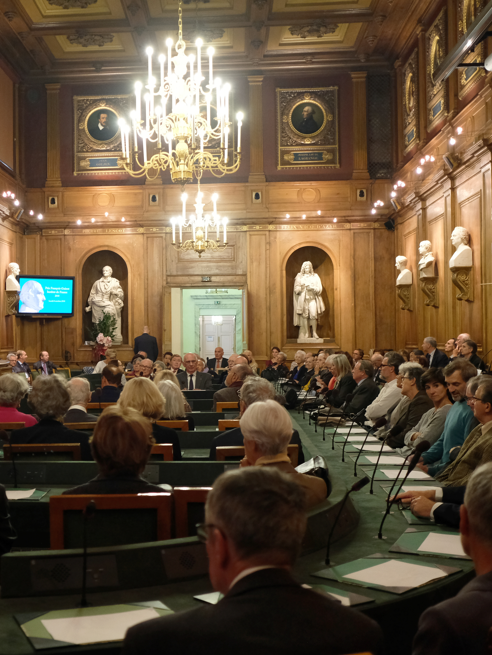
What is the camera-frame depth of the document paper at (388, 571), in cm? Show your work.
Opposite edges: (352, 572), (441, 577)
Real span across the view ≈ 26.1 cm
Span in the image = √((441 - 352)² + (577 - 572)²) = 89 px
Focal length ≈ 950 px
Depth = focal length · real span / span in the image = 950 · 26.1 / 89 = 278.6 cm
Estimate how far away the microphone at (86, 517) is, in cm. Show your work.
Opposite edges: (90, 500), (82, 607)
Real span across the view ≈ 27.7 cm
Span in the image = √((90 - 82)² + (607 - 500)²) = 107 px
Depth = focal length · real span / span in the image = 950 · 27.7 / 107 = 245.9 cm
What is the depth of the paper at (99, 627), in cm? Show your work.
Opposite edges: (42, 626), (159, 614)
Real span across the view ≈ 28.5 cm
Span in the image = √((159 - 42)² + (626 - 614)²) = 118 px
Depth = focal length · real span / span in the image = 950 · 28.5 / 118 = 229.4 cm
